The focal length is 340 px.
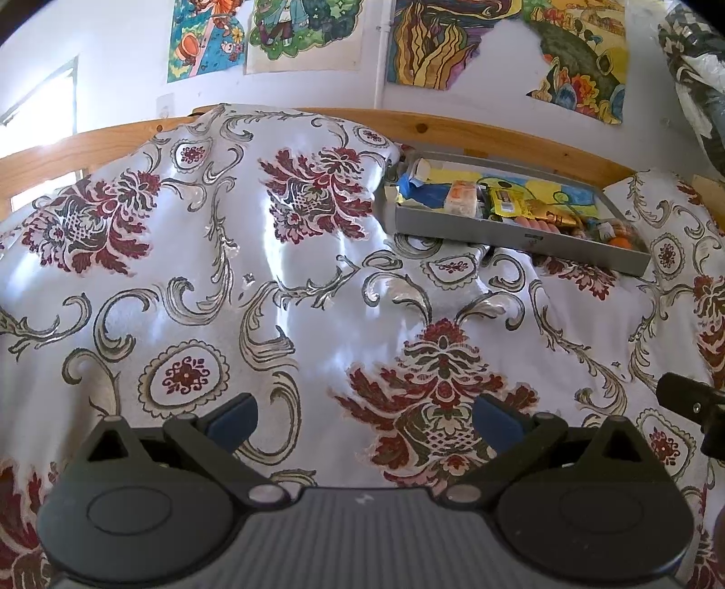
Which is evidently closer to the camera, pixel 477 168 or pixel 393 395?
pixel 393 395

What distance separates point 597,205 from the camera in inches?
18.90

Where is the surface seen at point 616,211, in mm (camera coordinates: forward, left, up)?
(421, -411, 169)

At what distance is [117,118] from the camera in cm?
65.1

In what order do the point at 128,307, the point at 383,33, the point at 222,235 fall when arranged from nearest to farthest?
the point at 128,307 < the point at 222,235 < the point at 383,33

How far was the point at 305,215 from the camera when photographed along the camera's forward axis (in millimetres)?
376

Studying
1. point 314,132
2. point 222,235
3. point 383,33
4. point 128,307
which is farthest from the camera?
point 383,33

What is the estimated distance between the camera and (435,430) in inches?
8.81

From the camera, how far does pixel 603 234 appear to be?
1.181 ft

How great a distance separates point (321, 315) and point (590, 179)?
1.954ft

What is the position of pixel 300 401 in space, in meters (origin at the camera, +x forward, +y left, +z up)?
(0.212, 0.043, -0.057)

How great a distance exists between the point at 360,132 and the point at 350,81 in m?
0.214

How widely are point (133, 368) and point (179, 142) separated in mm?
335

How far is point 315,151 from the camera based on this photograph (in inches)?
16.85

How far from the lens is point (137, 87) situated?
60.2cm

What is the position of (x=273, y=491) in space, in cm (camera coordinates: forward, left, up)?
(5.8, 1.8, -3.5)

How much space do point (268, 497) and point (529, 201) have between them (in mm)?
504

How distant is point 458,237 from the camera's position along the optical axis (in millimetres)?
387

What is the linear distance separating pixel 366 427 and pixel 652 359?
1.043ft

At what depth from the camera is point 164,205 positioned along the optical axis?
31.6 cm

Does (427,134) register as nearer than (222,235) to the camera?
No

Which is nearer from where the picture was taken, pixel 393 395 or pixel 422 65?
pixel 393 395

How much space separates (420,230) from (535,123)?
43.6 centimetres
